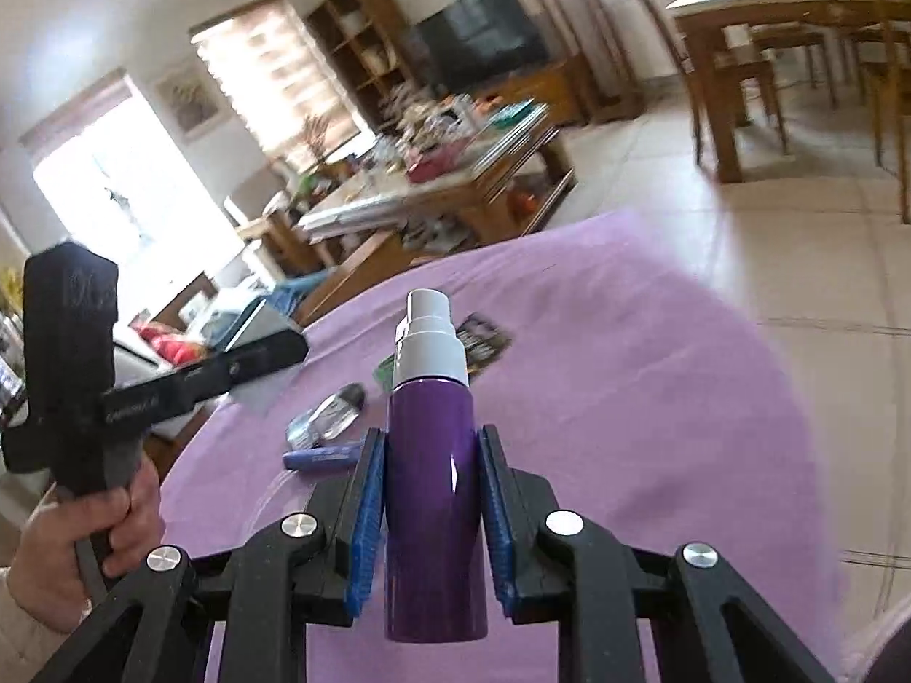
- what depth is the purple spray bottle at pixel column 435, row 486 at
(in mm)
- I'd estimate 100 millimeters.
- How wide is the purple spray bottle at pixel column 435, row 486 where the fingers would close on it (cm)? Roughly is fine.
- Just about 2 centimeters.
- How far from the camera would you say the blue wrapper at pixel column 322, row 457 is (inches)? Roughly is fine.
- 13 inches or so.
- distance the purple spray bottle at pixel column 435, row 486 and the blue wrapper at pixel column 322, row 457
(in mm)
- Close to 249 millimeters.
